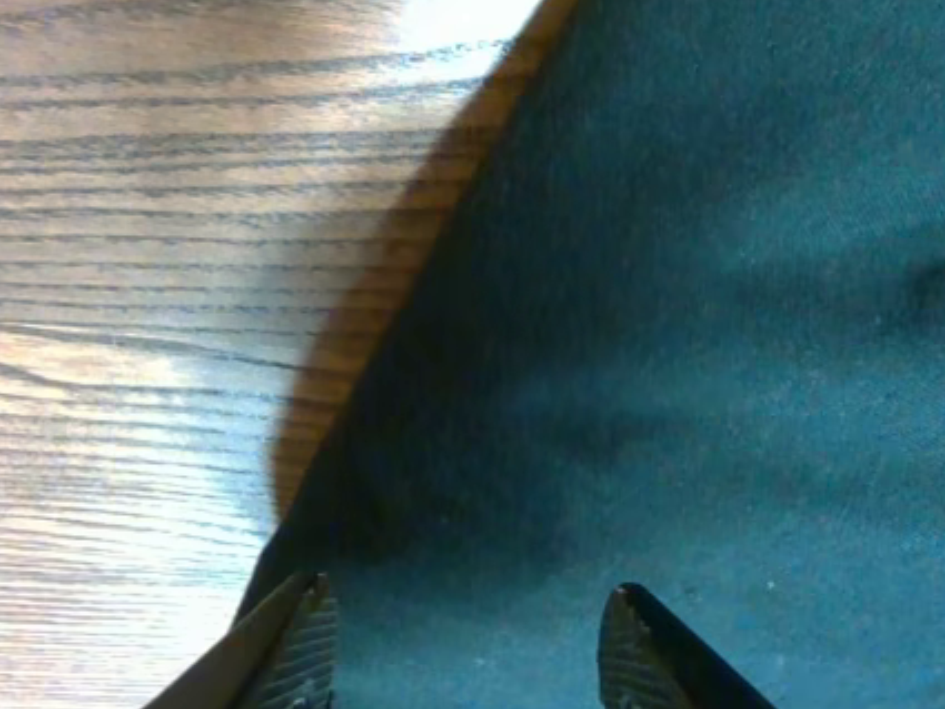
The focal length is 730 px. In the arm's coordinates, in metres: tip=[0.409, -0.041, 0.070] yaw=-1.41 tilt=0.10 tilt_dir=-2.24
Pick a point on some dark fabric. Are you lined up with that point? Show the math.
Dark fabric: pixel (770, 383)
Going straight down, the gripper lands at: (447, 351)
Gap right in the picture: about 0.069 m
Gap up in the picture: about -0.006 m
Picture right, in the arm's axes = (cos(yaw), sin(yaw)) = (cos(-1.41), sin(-1.41)) = (0.160, -0.987)
Picture up, in the arm's axes = (-sin(yaw), cos(yaw)) = (0.987, 0.160)
Move = gap right * picture right + gap up * picture up = 0.069 * (0.160, -0.987) + (-0.006) * (0.987, 0.160) = (0.005, -0.069) m
Goal = tip + move = (0.409, -0.041) + (0.005, -0.069) = (0.414, -0.110) m
Length of the move = sqrt(0.005^2 + (-0.069)^2) = 0.069 m
Lined up (within 0.02 m)? 0.069 >= 0.02, so no
